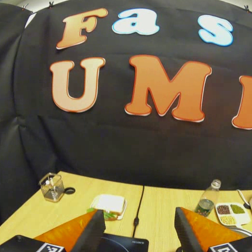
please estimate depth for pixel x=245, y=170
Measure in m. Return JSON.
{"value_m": 0.606}
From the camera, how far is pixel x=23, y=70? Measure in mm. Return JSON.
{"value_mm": 732}
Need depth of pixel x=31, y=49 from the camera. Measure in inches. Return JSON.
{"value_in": 27.5}
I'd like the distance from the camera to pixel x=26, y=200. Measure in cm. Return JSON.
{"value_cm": 74.9}
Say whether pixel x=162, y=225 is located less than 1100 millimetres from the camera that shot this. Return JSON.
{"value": true}
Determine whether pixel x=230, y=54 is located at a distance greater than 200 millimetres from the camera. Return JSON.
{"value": true}
